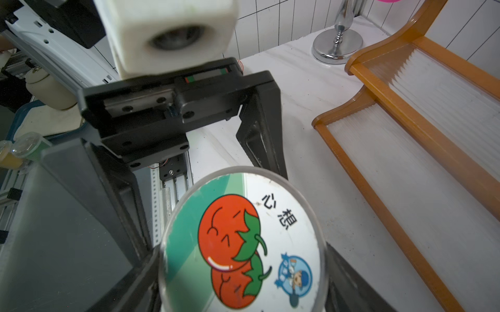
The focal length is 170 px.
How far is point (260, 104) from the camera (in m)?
0.110
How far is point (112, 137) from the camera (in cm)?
9.9
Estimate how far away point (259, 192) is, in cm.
8.5
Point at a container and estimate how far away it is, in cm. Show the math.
Location: (243, 246)
Endpoints: (162, 239), (324, 239)
Apparent size = 324 - 162 = 162 px
Actual size ≈ 7.4 cm
Distance from the camera = focal length × actual size / apparent size = 170 × 7.4 / 162 = 7.8 cm
